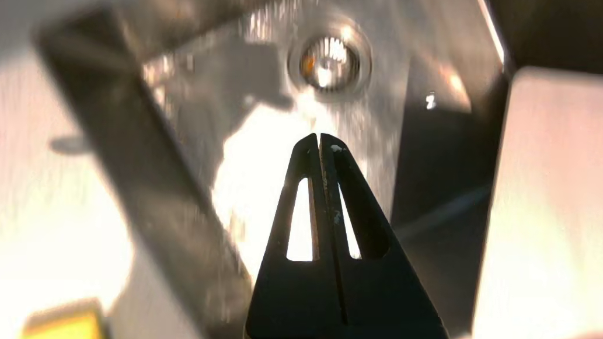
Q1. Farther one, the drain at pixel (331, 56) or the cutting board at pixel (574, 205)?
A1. The drain.

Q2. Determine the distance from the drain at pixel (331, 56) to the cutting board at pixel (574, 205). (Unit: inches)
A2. 12.5 inches.

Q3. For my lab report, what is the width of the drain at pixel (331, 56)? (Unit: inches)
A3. 4.5 inches.

